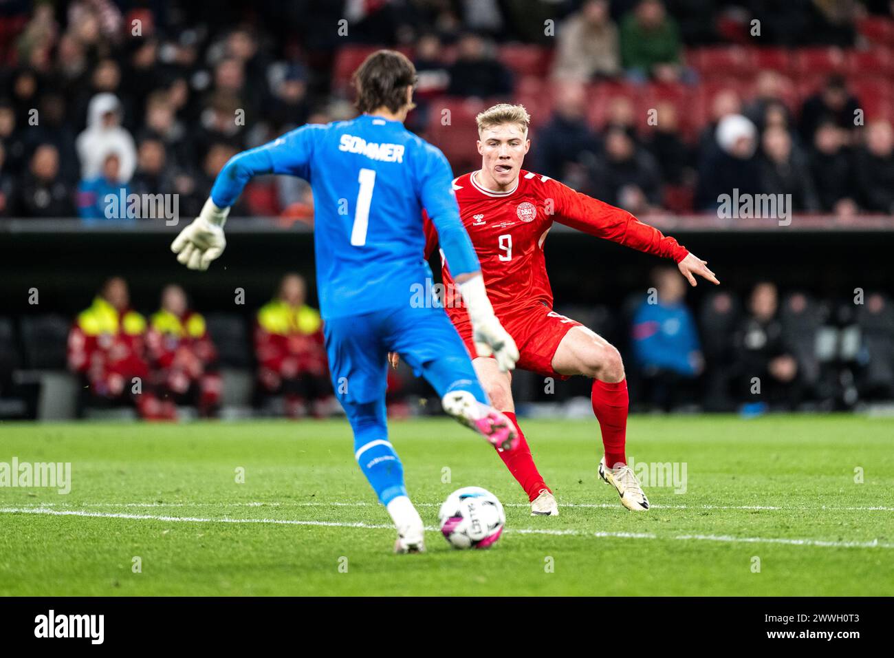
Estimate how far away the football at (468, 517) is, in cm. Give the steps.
Endpoints: (438, 517), (505, 517)
Real span ≈ 29.2 cm
Span in pixels = 505 - 438 = 67 px
Focal length ≈ 1460 px
Depth = focal length * real span / span in pixels = 1460 * 29.2 / 67 = 636.3 cm
